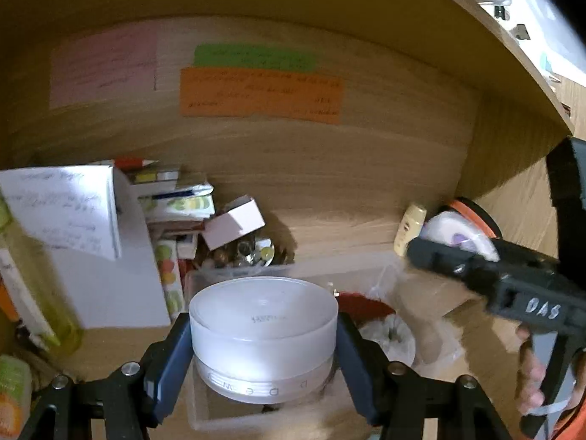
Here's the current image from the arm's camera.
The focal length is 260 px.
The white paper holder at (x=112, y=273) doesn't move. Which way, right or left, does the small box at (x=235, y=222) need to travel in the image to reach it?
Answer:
left
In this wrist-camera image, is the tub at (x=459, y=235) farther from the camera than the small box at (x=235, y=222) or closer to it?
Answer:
closer
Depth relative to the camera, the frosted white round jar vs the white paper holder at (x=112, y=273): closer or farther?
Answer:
closer
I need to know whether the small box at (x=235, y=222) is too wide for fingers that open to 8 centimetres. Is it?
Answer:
No
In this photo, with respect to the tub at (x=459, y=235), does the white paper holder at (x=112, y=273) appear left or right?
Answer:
left
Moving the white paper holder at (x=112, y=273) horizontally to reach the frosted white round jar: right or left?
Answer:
right
